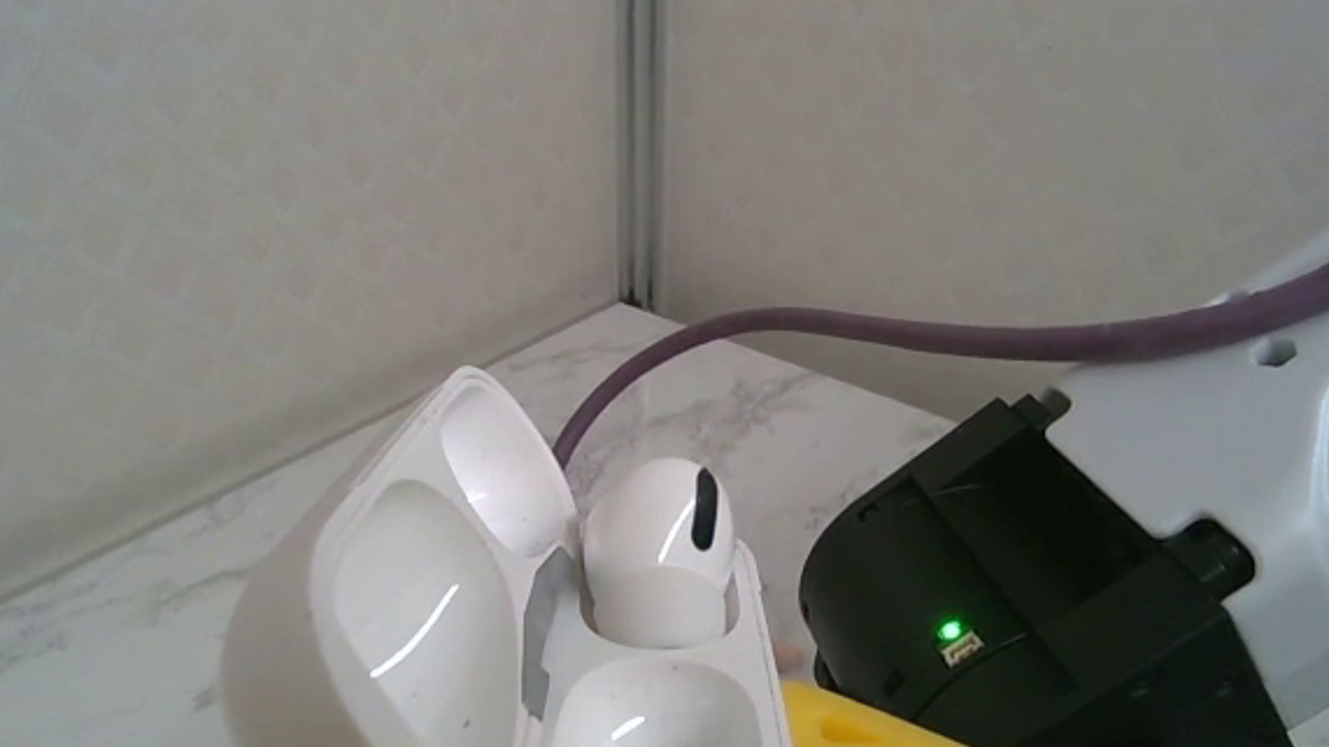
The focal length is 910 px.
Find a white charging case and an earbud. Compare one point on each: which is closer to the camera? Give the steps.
White charging case: pixel (424, 689), depth ≈ 5.7 cm
Earbud: pixel (657, 536), depth ≈ 8.3 cm
Comparison: 5.7 < 8.3
Answer: white charging case
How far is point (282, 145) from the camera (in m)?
0.62
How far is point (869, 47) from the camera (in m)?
0.73
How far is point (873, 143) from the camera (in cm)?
76.6
